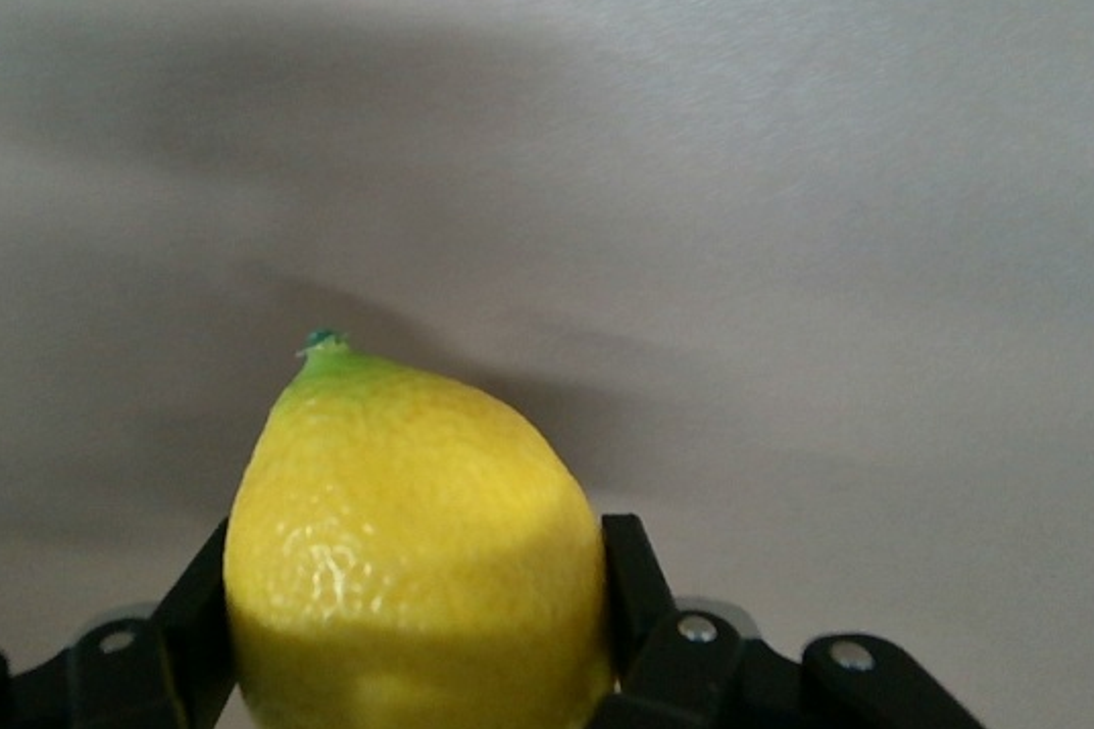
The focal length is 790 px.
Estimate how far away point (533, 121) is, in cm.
17.4
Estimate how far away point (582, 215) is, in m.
0.179
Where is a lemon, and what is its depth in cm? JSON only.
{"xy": [419, 587], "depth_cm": 11.3}
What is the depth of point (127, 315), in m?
0.183
